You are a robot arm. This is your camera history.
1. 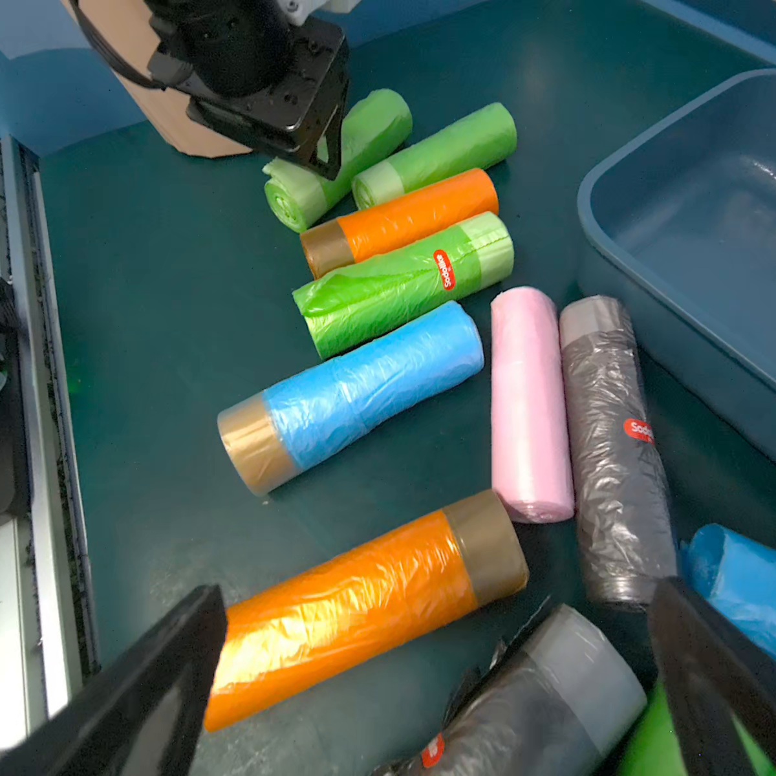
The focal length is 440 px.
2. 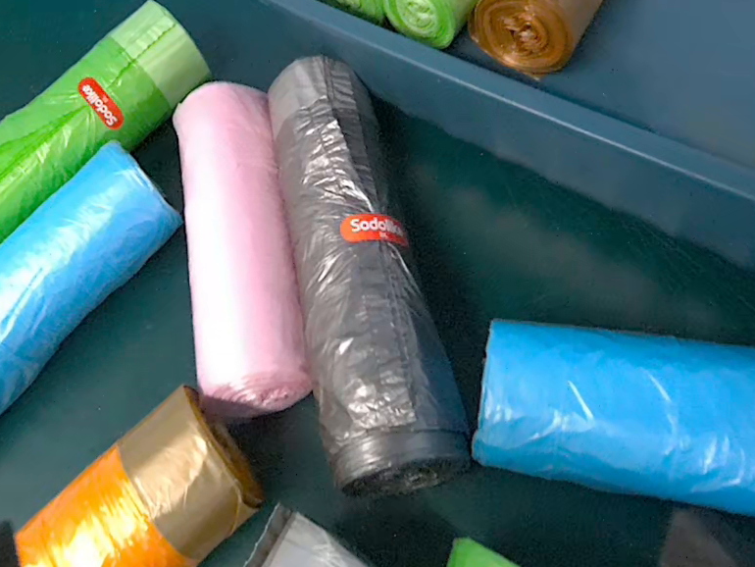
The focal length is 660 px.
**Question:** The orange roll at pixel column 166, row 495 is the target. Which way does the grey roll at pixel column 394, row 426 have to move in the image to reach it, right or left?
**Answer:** left

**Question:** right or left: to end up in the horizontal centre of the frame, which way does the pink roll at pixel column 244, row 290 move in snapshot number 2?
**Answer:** right

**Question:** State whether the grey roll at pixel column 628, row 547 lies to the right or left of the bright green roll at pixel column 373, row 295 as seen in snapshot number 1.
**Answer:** right

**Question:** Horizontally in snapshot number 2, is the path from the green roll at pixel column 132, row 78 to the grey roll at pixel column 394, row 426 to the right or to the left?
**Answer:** right

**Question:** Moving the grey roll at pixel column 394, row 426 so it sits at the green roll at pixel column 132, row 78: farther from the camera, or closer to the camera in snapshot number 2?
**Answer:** farther

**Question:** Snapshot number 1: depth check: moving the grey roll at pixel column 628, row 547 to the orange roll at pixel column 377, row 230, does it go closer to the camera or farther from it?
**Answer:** farther

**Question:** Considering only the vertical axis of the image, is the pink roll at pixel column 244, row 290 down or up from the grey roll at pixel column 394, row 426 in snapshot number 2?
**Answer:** up

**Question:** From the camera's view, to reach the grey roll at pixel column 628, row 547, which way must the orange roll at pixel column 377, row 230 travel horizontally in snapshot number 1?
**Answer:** right

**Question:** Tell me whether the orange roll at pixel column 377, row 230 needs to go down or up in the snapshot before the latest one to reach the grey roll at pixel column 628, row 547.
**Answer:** down

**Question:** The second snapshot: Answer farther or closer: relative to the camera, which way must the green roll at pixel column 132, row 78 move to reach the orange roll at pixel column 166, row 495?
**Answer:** closer

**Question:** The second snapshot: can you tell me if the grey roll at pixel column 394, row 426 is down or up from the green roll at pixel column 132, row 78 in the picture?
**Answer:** down

